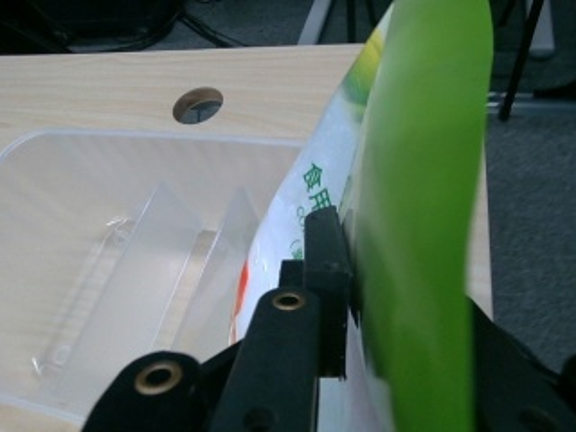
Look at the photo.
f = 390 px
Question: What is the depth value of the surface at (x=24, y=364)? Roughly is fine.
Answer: ~262 millimeters

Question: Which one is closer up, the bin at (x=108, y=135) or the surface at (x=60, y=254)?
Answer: The bin at (x=108, y=135)

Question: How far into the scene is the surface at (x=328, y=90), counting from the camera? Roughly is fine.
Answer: ~350 millimeters

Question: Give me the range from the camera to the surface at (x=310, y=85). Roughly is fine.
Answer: ~358 millimeters

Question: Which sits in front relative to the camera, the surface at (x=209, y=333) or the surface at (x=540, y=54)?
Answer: The surface at (x=209, y=333)

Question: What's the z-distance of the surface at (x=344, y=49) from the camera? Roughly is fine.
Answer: ~373 millimeters

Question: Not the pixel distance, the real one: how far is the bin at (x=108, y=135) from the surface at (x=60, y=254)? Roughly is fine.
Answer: ~103 millimeters

